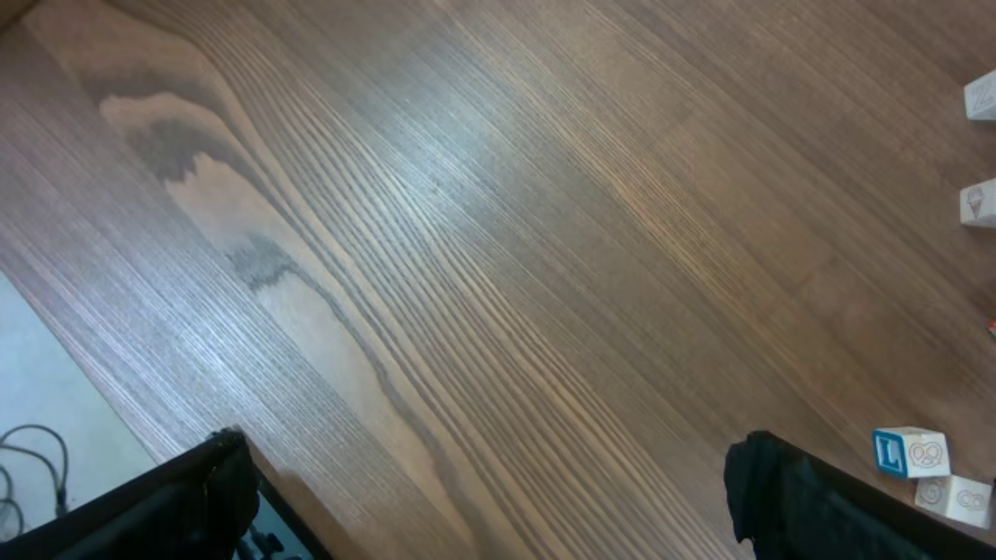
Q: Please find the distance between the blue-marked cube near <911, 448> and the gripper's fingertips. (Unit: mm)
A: 408
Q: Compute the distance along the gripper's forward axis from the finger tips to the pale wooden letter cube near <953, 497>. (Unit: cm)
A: 18.3
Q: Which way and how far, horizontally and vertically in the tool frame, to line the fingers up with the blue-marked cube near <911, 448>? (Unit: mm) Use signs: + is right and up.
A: 297, -194
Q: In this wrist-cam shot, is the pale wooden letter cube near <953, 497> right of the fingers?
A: yes
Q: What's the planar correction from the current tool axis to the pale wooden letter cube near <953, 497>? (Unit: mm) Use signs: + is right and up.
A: 324, -223
